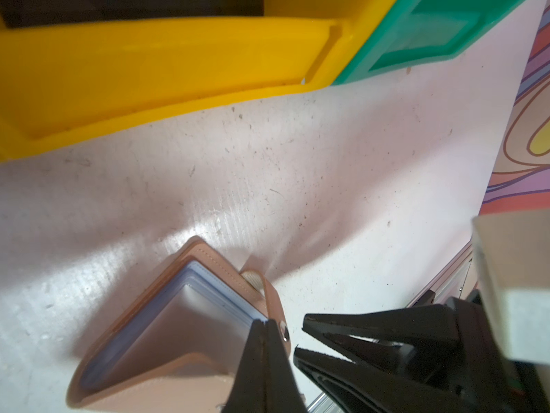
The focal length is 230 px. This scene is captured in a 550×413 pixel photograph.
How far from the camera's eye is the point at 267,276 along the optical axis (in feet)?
0.537

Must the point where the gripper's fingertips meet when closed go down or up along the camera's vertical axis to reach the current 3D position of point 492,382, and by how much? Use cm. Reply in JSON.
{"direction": "down", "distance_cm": 2.3}

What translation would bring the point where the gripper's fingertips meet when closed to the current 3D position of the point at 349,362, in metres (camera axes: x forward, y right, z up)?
(0.037, 0.047, -0.032)

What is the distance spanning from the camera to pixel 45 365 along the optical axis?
0.313ft

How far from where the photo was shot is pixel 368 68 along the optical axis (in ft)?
0.338

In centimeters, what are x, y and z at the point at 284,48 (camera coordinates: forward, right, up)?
(7.4, 0.3, 4.8)

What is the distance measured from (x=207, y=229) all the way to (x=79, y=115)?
0.078 m

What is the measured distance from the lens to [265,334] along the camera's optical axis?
0.275 ft

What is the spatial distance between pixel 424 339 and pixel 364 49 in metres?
0.138

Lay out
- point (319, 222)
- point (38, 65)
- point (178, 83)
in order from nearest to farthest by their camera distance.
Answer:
point (38, 65)
point (178, 83)
point (319, 222)

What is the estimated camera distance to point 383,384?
0.118 m

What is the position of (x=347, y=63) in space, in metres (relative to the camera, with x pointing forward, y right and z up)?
(0.093, 0.028, 0.053)

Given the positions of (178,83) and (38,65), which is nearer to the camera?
(38,65)

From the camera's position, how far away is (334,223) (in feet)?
0.628

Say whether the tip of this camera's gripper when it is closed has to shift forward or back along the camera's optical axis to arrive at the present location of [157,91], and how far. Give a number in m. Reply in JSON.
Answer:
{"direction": "back", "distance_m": 0.035}

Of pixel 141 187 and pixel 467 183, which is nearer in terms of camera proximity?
pixel 141 187

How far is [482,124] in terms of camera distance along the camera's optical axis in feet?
1.043

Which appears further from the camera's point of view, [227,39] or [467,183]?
[467,183]

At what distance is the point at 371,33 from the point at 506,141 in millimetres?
521

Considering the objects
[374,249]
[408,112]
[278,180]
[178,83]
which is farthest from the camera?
[374,249]

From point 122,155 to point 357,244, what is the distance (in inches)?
7.92

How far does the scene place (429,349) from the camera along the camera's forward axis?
132 millimetres

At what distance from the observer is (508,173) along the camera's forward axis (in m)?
0.447

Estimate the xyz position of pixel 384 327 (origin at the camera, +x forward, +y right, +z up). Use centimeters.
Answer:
(14.1, 6.4, -6.6)

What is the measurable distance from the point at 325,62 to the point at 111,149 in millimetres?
87

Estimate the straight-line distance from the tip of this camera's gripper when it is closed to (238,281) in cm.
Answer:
5.3

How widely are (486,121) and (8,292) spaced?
1.545 feet
